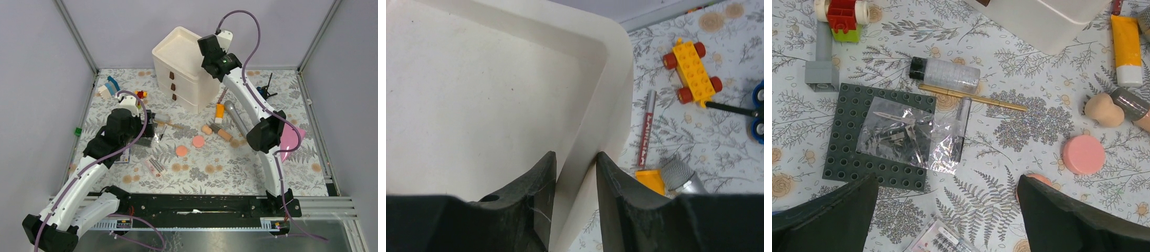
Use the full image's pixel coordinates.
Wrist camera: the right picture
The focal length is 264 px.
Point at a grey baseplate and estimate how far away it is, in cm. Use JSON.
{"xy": [849, 153], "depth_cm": 32.7}
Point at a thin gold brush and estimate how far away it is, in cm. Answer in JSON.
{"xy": [977, 98], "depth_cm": 36.8}
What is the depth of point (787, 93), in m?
0.34
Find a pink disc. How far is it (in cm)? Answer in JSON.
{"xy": [1083, 154], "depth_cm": 35.9}
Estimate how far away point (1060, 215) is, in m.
0.09
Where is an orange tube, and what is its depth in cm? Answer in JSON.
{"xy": [1127, 49], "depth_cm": 39.2}
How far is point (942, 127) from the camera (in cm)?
33.7
